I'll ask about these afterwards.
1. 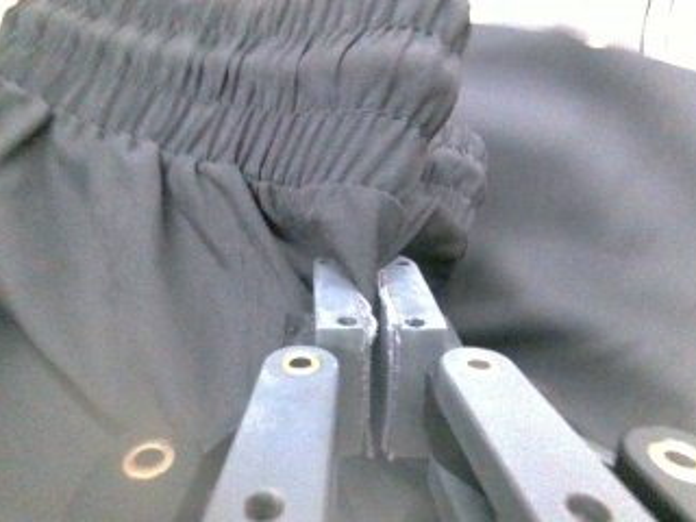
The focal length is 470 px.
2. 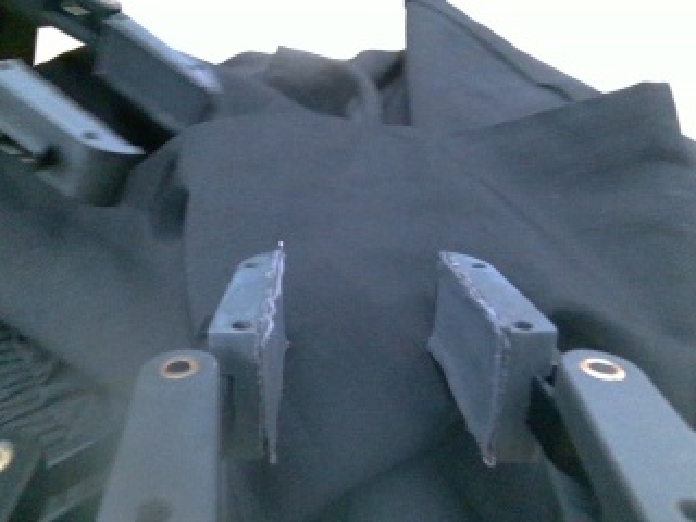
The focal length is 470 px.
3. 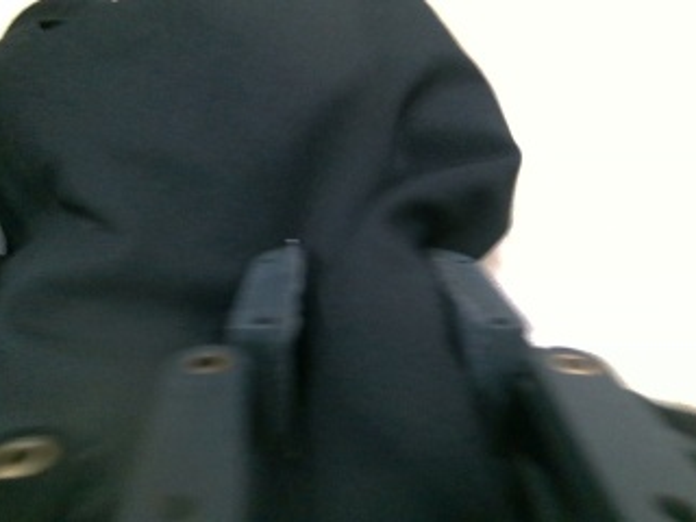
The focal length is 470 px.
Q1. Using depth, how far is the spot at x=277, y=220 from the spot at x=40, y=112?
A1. 0.107m

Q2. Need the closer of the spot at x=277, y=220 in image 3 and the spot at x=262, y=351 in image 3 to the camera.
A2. The spot at x=262, y=351 in image 3

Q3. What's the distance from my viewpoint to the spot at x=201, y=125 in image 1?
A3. 0.150m

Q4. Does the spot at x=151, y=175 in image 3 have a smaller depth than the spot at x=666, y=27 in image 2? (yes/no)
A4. Yes

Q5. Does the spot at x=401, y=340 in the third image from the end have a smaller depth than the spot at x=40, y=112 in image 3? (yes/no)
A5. Yes

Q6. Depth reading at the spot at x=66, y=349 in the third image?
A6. 0.127m

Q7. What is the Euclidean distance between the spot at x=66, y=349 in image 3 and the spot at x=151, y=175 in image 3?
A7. 0.064m

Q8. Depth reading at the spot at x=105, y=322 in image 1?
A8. 0.146m

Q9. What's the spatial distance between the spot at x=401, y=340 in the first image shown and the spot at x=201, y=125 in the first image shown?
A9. 0.105m

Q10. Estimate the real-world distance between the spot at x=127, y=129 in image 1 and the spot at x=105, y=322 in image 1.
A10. 0.064m

